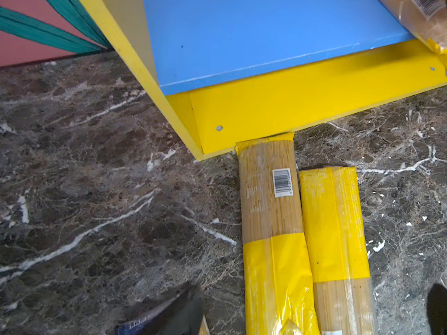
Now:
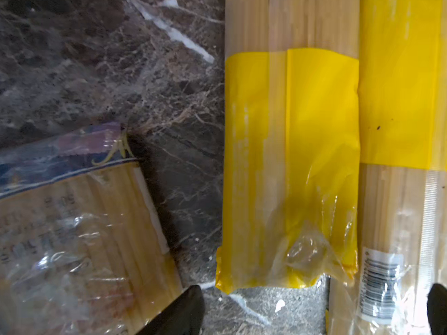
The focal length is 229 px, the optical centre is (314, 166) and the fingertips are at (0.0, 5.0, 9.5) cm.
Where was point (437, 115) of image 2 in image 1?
[343, 251]
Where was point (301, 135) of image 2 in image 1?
[281, 275]
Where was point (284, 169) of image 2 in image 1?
[275, 295]
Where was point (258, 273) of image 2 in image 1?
out of view
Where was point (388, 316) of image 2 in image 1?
out of view
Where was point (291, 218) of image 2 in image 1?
[281, 322]
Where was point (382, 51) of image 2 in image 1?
[313, 226]
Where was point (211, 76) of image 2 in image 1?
[236, 251]
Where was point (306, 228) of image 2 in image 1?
[289, 325]
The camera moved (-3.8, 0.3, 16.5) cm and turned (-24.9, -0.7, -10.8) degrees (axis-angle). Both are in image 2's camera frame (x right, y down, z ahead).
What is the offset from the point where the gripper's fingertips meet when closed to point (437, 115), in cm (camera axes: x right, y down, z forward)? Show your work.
Same point in image 1: (343, 251)
Lens distortion: small
Without the rotation = (343, 251) rotated by (24.9, 0.7, 10.8) degrees = (338, 152)
Shift in x = 338 - 437 = -99 px
Pixels from centre = 338 - 314 = 24 px
Depth = (focal length * move right - pixels from centre * move ahead) / shift = (229 * (-3.8) - 24 * 16.5) / (-99) = (-870.2 - 396) / (-99) = -1266.2 / (-99) = 12.8 cm
Right of the camera ≈ 6.9 cm
Down from the camera ≈ -2.7 cm
Offset = (right, down, depth) - fingertips = (6.9, -2.7, 12.8) - (0.0, 5.0, 9.5) = (6.9, -7.7, 3.3) cm
Would the fingertips close on that exact spot? no
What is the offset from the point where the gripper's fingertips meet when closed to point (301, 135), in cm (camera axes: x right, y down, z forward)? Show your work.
Same point in image 1: (281, 275)
Lens distortion: small, but non-square pixels can throw off triangulation
Depth ≈ 12.1 cm
Right of the camera = (x - centre x) * depth / focal length = (301 - 314) * 12.1 / 229 = -0.7 cm
Down from the camera = (y - centre y) * depth / focal length = (135 - 166) * 12.1 / 229 = -1.6 cm
Offset = (right, down, depth) - fingertips = (-0.7, -1.6, 12.1) - (0.0, 5.0, 9.5) = (-0.7, -6.6, 2.6) cm
Would the fingertips close on that exact spot? no
